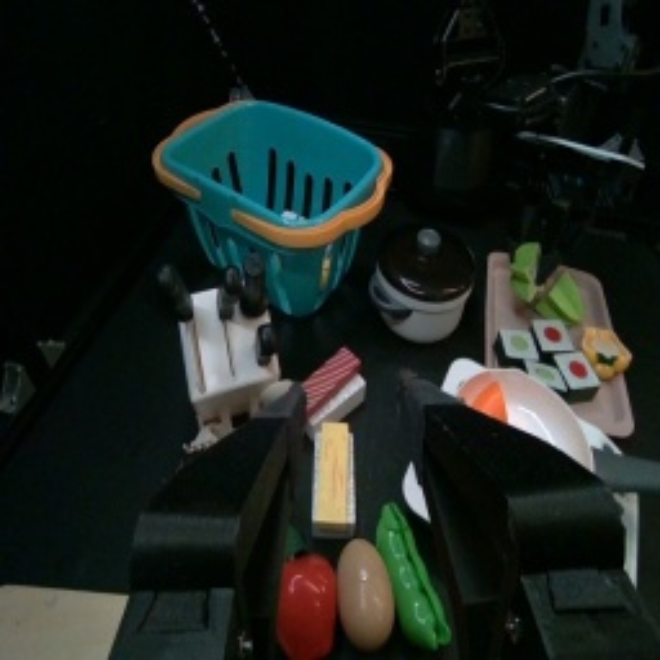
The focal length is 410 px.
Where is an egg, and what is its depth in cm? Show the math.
Pixel: (367, 594)
Edges: (339, 595), (393, 595)
Apparent size = 393 - 339 = 54 px
Physical size: about 4.2 cm
Depth = focal length * physical size / apparent size = 410 * 4.2 / 54 = 31.9 cm
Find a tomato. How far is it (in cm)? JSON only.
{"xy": [308, 609], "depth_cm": 29.6}
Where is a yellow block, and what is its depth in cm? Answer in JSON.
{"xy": [333, 478], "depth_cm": 37.8}
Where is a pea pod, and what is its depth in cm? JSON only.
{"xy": [413, 573], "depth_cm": 32.0}
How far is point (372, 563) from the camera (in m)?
0.318
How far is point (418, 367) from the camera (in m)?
0.497
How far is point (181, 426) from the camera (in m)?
0.440
